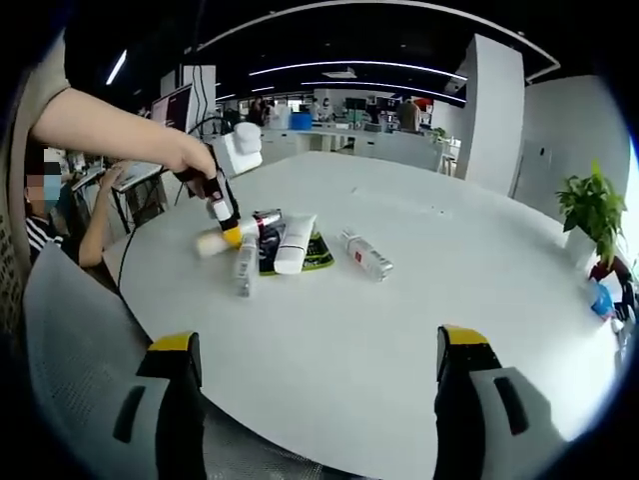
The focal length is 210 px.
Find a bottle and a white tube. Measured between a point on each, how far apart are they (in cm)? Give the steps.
Bottle: at (377, 267), depth: about 28.8 cm
White tube: at (292, 250), depth: about 30.4 cm
Offset across the image: about 12.5 cm
Depth offset = 30.4 - 28.8 = 1.6 cm
Distance = sqrt(offset across the image^2 + depth offset^2) = sqrt(12.5^2 + 1.6^2) = 12.6 cm
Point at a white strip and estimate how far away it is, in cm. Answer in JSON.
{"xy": [369, 84], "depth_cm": 436.0}
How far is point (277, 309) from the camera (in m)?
0.252
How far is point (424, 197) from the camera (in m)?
0.600
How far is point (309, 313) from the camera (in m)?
0.248
